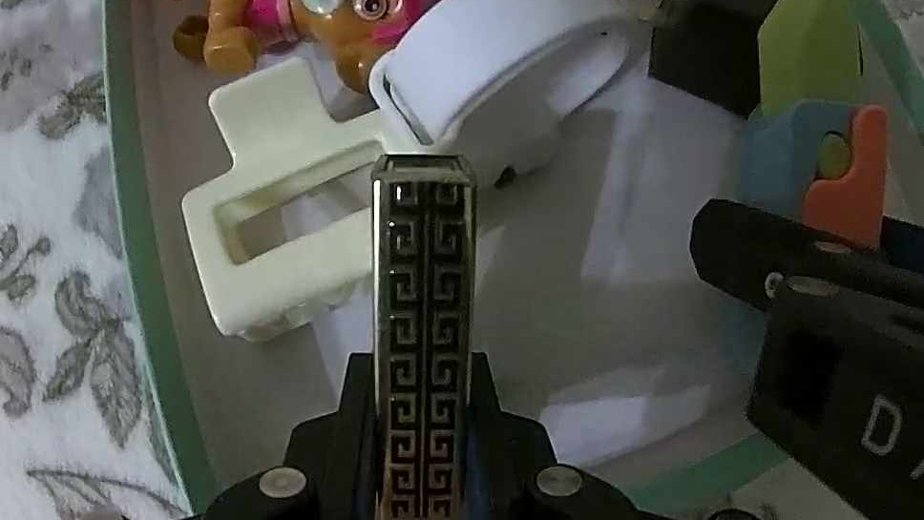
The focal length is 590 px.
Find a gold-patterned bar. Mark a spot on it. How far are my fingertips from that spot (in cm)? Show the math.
Where the fingertips would meet: at (409, 374), depth ≈ 13.1 cm
Gold-patterned bar: at (425, 197), depth ≈ 9.0 cm
Forward = object depth − fingertip depth = 9.0 − 13.1 = -4.1 cm
Right of the fingertips ≈ 0.3 cm
Down from the fingertips ≈ -3.8 cm
Total distance = √(forward² + right² + down²) = √((-4.1)² + 0.3² + (-3.8)²) = 5.6 cm
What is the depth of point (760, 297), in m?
0.10
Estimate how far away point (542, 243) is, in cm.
14.1
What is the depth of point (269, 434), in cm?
12.6
